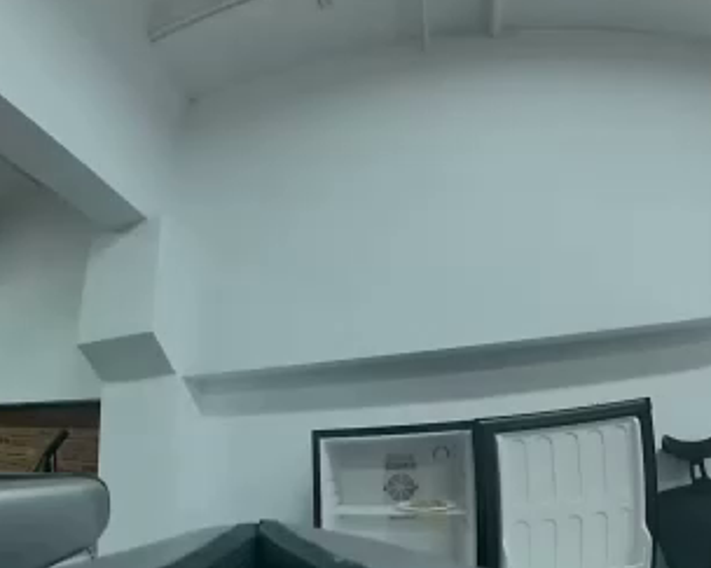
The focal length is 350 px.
is the camera less than 42 cm away from the fridge near (401, 487)
Reply YES or NO. NO.
What's the range from the camera to the spot at pixel (373, 372) (cm)? 123.8 cm.
The spot at pixel (525, 470) vs the spot at pixel (174, 419): is the first one farther from the camera? Reply YES or NO. NO.
Estimate how far the spot at pixel (373, 372) lies from the fridge near (401, 487) in the physical scene. In cm, please. 42.0 cm.
From the camera's viewpoint, is the spot at pixel (143, 274) closer in than the spot at pixel (197, 143)? Reply YES or NO. YES.
